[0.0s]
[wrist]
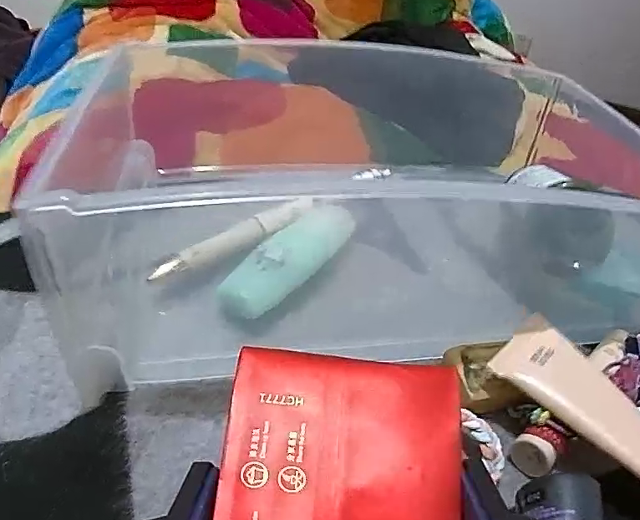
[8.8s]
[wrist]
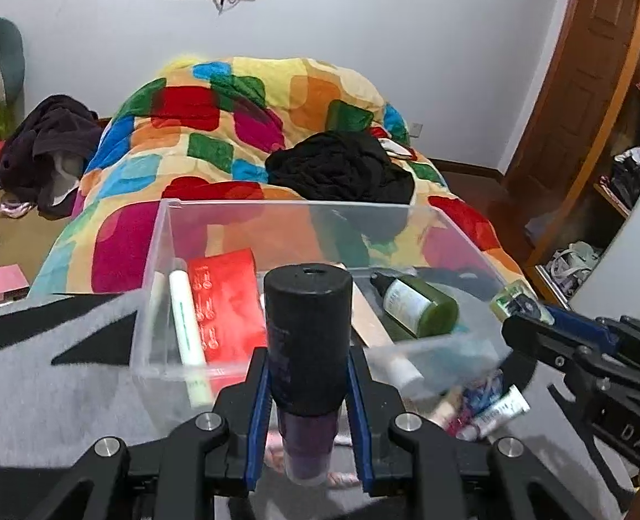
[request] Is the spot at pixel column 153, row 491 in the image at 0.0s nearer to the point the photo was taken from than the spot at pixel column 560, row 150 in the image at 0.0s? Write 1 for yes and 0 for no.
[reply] 1
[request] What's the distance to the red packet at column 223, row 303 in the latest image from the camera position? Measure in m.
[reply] Maybe 0.24 meters.
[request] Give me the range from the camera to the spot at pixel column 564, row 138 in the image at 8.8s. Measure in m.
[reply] 1.63 meters from the camera.
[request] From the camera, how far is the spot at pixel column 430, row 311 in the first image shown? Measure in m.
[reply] 0.16 meters.
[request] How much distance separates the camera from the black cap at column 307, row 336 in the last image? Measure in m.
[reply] Looks like 0.09 meters.
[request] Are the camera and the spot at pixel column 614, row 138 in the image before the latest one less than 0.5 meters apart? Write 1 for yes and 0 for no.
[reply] 1
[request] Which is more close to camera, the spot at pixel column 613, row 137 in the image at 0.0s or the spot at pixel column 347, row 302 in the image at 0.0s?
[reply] It looks like the spot at pixel column 347, row 302 in the image at 0.0s is nearer.
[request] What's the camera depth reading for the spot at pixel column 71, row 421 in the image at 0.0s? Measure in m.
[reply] Estimated at 0.14 meters.
